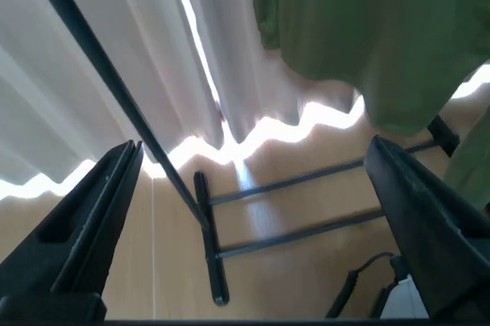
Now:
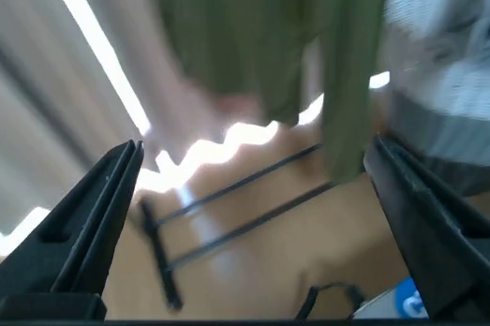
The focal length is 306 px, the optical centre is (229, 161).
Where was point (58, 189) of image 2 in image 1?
[112, 146]
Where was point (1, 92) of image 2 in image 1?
[62, 37]
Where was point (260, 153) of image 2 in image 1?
[338, 136]
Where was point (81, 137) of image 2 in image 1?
[143, 96]
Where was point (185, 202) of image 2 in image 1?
[243, 183]
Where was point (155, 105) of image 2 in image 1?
[230, 71]
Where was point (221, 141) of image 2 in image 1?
[296, 122]
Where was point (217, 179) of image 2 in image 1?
[283, 163]
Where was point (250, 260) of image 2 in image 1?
[310, 268]
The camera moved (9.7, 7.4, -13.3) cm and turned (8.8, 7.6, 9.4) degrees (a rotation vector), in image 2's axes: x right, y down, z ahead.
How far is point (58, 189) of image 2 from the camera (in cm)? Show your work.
Same point in image 1: (112, 146)
Lens distortion: small
Corrected for the turn = (112, 146) rotated by (-8.8, -7.6, -9.4) degrees = (64, 218)
Disparity in y = 218 - 189 = 29 px
Pixels from centre = 218 - 161 = 57 px
Depth = (focal length * move down - pixels from centre * move ahead) / disparity = (306 * 7.4 - 57 * (-13.3)) / 29 = (2264.4 - (-758.1)) / 29 = 3022.5 / 29 = 104.2 cm
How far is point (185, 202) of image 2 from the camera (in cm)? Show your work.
Same point in image 1: (243, 183)
Lens distortion: small
Corrected for the turn = (243, 183) rotated by (-8.8, -7.6, -9.4) degrees = (210, 232)
Disparity in y = 232 - 202 = 30 px
Pixels from centre = 232 - 161 = 71 px
Depth = (focal length * move down - pixels from centre * move ahead) / disparity = (306 * 7.4 - 71 * (-13.3)) / 30 = (2264.4 - (-944.3)) / 30 = 3208.7 / 30 = 107.0 cm
